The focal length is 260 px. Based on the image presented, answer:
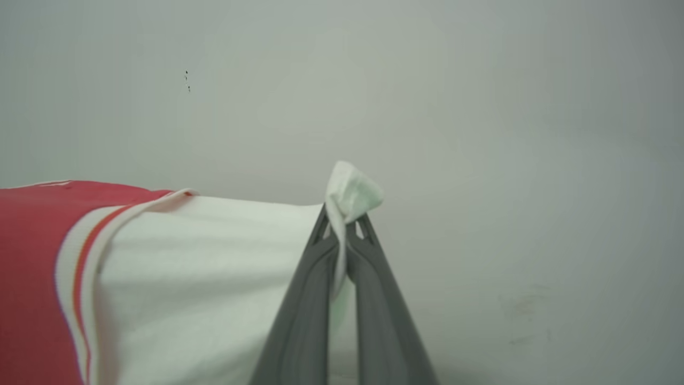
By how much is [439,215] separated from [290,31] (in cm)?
39.4

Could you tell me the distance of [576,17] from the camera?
0.334 m

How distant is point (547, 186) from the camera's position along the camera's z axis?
424 millimetres

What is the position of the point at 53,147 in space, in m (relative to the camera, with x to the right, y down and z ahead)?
(-0.625, -0.092, 0.534)

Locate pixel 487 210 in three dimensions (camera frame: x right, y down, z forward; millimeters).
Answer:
(258, 37, 451)

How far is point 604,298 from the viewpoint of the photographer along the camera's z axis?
0.476m

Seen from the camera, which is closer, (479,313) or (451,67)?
(451,67)

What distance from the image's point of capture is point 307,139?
0.452 metres

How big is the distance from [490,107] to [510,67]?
0.060m

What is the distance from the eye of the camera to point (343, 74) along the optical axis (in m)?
0.409

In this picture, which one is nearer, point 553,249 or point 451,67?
point 451,67

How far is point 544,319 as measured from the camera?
1.664ft

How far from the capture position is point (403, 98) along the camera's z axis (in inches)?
16.07

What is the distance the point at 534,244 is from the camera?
46.0cm

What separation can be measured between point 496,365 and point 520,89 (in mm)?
575

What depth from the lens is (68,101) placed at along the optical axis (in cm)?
49.3

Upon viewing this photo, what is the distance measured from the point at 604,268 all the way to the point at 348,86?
571 millimetres

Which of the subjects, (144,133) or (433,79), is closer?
(433,79)

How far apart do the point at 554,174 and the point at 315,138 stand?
0.402 meters

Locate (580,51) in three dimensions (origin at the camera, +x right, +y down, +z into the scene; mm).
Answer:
(336, -193, 345)

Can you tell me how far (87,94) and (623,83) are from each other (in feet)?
2.979
